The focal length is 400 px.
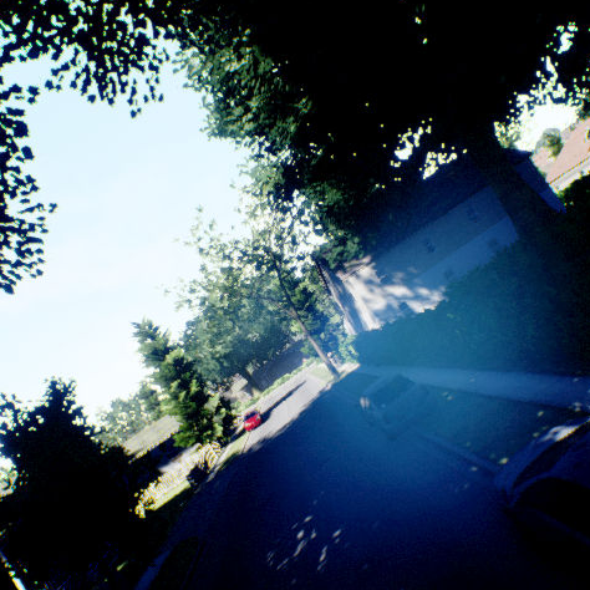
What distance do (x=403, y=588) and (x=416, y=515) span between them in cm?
189

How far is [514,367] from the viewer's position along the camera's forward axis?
39.4ft

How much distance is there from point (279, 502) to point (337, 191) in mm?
19561

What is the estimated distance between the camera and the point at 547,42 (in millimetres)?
25233

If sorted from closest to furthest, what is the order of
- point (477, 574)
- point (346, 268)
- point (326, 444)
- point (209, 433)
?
point (477, 574), point (326, 444), point (346, 268), point (209, 433)

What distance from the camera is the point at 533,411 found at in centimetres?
883

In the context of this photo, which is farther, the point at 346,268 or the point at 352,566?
the point at 346,268

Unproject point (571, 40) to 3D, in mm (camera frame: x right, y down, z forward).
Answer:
(14919, -13612, 22364)

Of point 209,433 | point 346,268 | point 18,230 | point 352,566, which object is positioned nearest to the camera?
point 352,566

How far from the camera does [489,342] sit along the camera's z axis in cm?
1298

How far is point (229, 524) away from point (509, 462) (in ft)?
42.4

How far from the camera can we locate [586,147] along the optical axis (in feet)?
184

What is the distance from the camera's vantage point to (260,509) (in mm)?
14672

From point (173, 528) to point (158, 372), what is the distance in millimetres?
21333

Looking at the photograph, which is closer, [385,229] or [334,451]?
[334,451]

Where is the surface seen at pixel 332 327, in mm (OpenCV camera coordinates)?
(5007, 4456, 52064)

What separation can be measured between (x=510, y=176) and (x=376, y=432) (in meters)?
18.1

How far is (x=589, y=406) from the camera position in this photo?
7698mm

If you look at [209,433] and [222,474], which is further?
[209,433]

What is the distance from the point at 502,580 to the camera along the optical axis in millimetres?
5291

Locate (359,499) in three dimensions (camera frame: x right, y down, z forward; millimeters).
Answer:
(1727, 5520, 10333)

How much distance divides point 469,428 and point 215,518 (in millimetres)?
12849

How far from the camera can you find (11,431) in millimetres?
11102
